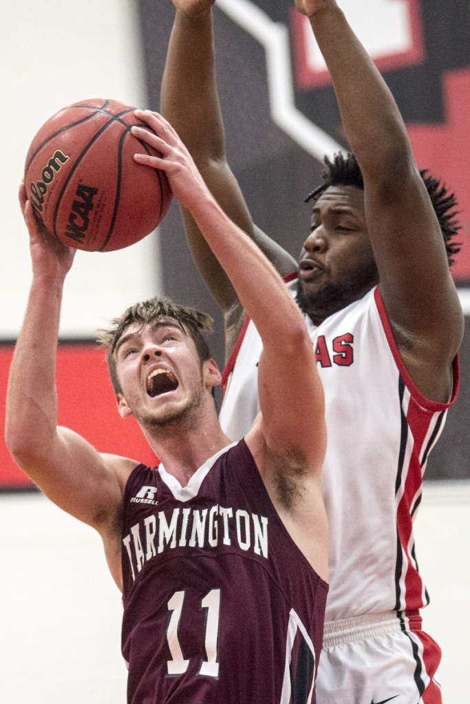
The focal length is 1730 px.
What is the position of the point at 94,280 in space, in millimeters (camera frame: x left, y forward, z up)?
(651, 8023, 330)

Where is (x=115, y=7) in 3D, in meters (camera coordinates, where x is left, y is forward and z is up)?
(0.57, 8.31, 1.66)

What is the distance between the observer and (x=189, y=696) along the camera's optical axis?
384 cm

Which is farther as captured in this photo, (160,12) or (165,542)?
(160,12)

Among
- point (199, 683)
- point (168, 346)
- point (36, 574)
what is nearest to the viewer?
point (199, 683)

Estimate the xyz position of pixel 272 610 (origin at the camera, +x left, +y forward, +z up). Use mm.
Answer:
(-88, 4027, -602)

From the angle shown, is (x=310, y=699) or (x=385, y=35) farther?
(x=385, y=35)

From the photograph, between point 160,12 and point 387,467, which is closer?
point 387,467

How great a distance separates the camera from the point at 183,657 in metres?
3.98

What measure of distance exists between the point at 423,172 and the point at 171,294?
227cm

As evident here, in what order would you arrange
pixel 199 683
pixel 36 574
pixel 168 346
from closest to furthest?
pixel 199 683
pixel 168 346
pixel 36 574

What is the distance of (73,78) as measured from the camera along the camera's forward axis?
8.27m

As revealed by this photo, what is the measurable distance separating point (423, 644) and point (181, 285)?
3.19 meters

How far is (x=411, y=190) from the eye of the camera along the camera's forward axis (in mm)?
4824

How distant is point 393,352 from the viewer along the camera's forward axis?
5000 millimetres

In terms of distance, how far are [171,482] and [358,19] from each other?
4.14 metres

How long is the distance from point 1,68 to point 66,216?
440 centimetres

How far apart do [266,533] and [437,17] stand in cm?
450

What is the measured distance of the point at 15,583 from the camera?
24.1 feet

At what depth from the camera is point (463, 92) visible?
315 inches

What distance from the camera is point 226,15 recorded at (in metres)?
8.13

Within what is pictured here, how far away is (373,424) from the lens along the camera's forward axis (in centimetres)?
493

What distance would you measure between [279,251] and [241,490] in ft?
6.53
